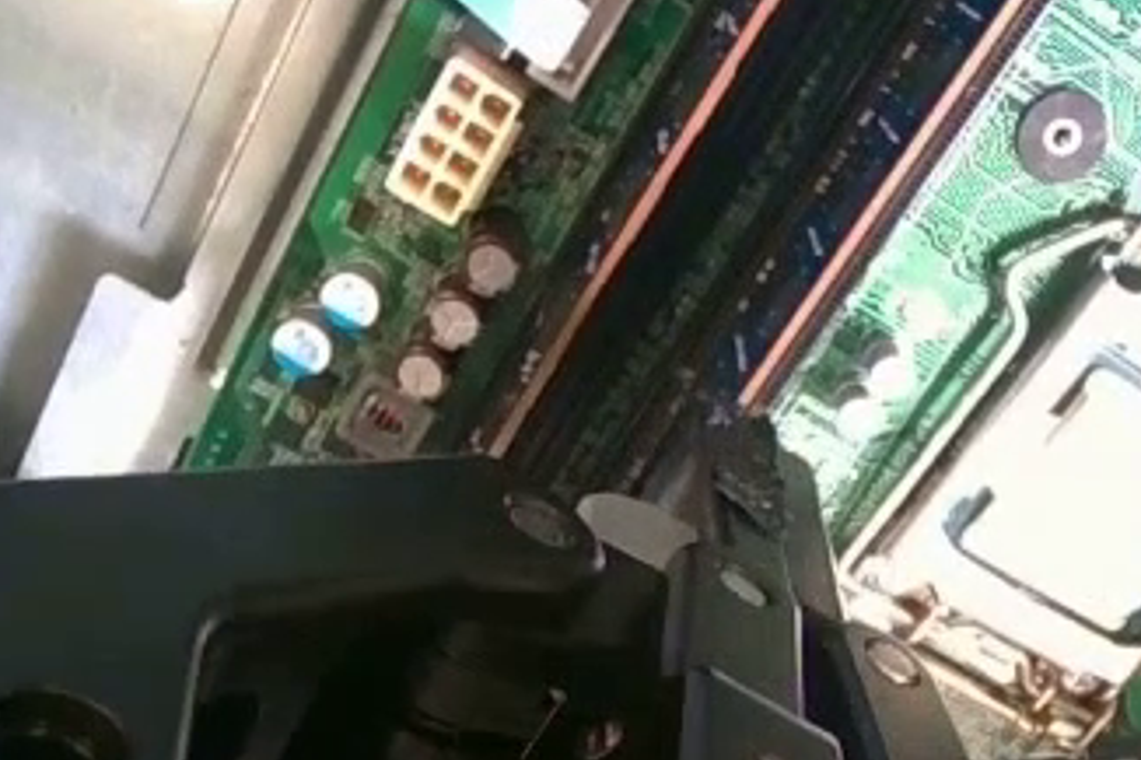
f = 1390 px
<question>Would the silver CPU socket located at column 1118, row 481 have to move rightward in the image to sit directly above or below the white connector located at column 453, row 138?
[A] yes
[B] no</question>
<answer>[B] no</answer>
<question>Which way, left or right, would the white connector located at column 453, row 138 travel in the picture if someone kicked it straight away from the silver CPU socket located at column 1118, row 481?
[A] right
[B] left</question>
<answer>[B] left</answer>
